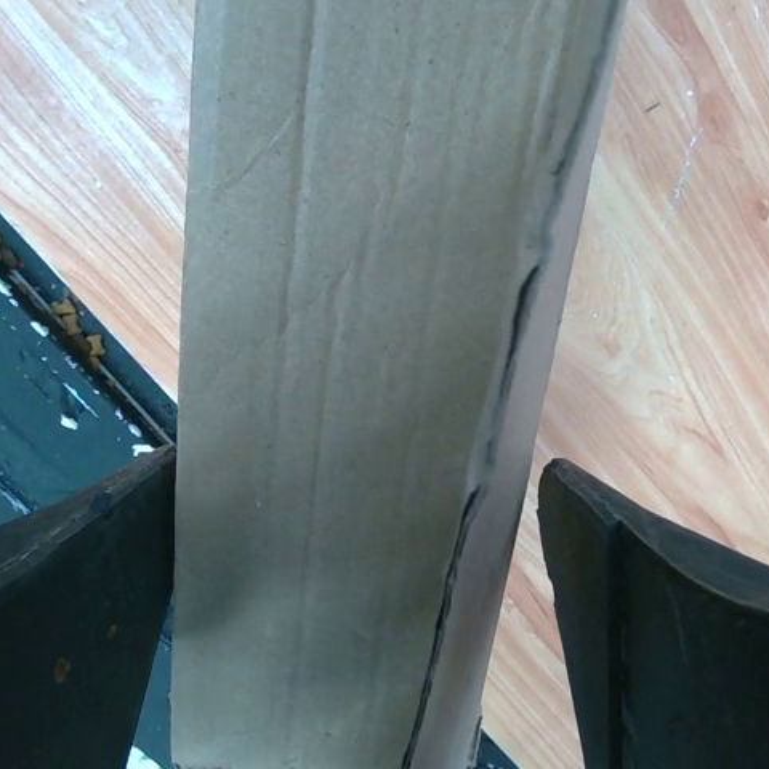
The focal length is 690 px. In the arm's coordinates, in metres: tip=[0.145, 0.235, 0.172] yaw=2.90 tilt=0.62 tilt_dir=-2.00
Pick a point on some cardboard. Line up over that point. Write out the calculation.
Cardboard: pixel (393, 140)
Going straight down, the gripper lands at: (361, 463)
Offset right in the image ≈ 0.003 m
Offset up in the image ≈ 0.065 m
Image right, in the arm's axes = (cos(yaw), sin(yaw)) = (cos(2.90), sin(2.90)) = (-0.971, 0.239)
Image up, in the arm's axes = (-sin(yaw), cos(yaw)) = (-0.239, -0.971)
Move = offset right × image right + offset up × image up = 0.003 × (-0.971, 0.239) + 0.065 × (-0.239, -0.971) = (-0.018, -0.062) m
Target = tip + move = (0.145, 0.235) + (-0.018, -0.062) = (0.127, 0.173) m
Distance to move = √((-0.018)² + (-0.062)²) = 0.065 m
Lined up before moving (within 0.02 m)? 0.065 ≥ 0.02, so no
